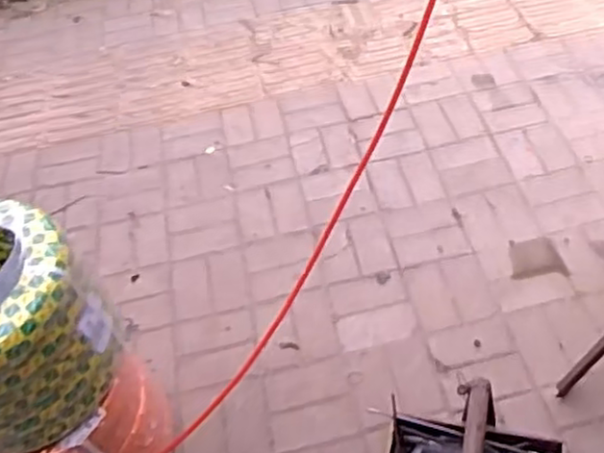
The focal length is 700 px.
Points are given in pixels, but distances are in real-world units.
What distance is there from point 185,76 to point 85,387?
1380 mm

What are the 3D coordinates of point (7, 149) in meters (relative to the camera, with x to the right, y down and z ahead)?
(-0.890, -0.239, 2.175)

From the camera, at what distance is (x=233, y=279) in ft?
5.91

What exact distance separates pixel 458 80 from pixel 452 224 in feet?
2.00

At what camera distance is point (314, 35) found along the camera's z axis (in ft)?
8.10

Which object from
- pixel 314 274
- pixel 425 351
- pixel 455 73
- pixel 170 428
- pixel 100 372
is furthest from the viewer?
pixel 455 73

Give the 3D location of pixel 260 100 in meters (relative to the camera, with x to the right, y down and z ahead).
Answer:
(-0.133, -0.412, 2.259)

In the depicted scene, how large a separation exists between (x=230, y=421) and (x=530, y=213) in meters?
0.95

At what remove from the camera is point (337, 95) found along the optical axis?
2.20 metres

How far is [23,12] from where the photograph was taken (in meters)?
2.60

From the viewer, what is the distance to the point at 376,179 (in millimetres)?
1990

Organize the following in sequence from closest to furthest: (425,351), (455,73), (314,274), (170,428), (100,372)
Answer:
(100,372), (170,428), (425,351), (314,274), (455,73)

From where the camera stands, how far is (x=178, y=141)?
7.260ft

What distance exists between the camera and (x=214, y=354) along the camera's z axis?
65.96 inches

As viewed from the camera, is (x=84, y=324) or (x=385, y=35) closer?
(x=84, y=324)

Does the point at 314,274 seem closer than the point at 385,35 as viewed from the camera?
Yes

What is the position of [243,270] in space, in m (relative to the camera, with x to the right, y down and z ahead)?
(-0.145, 0.109, 1.810)

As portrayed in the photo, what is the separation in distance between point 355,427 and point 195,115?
116.9 cm

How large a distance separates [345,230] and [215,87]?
30.17 inches

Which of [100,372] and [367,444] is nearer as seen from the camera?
[100,372]

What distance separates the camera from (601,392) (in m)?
1.50

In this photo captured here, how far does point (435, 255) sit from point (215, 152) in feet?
2.49

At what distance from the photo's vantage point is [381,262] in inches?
72.02
